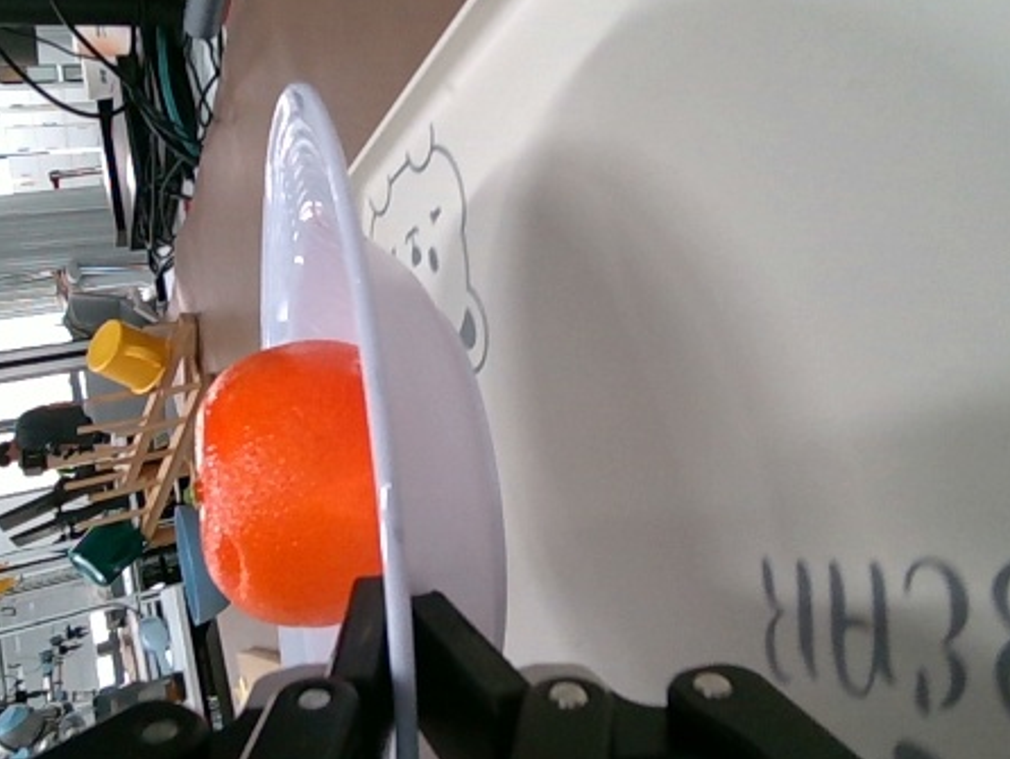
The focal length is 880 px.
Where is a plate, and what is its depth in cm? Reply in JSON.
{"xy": [433, 508], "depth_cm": 16.0}
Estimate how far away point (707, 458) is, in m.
0.22
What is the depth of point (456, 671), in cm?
12.5
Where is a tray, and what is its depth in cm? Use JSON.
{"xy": [872, 211], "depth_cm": 17.0}
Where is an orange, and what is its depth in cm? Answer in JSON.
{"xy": [286, 479], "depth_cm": 20.0}
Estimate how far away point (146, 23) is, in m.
0.86
